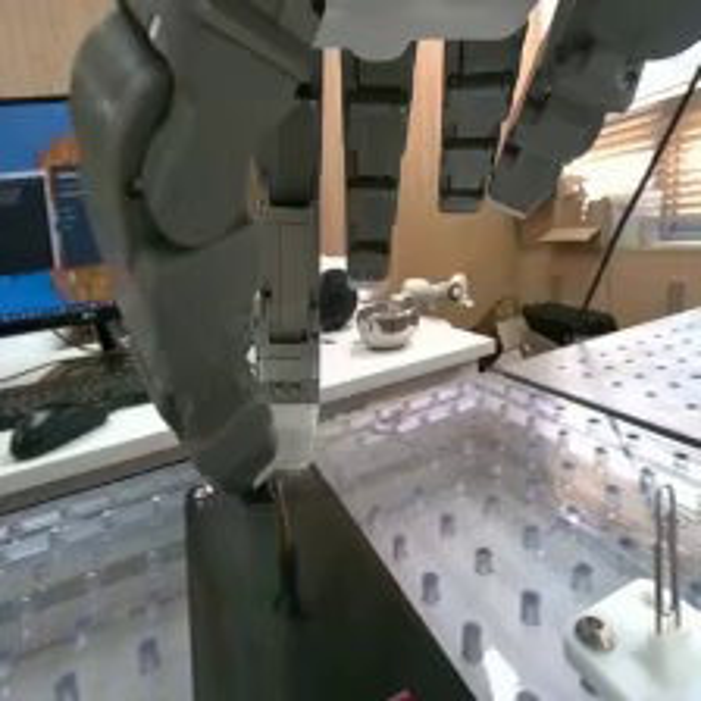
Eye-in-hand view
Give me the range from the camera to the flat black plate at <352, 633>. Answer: approx. 134 mm
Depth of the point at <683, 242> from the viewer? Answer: approx. 2335 mm
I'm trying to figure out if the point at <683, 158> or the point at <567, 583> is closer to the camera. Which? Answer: the point at <567, 583>
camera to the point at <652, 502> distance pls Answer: approx. 189 mm
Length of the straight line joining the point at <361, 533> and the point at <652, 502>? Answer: approx. 130 mm
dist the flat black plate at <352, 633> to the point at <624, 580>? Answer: approx. 100 mm
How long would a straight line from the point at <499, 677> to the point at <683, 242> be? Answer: approx. 2871 mm
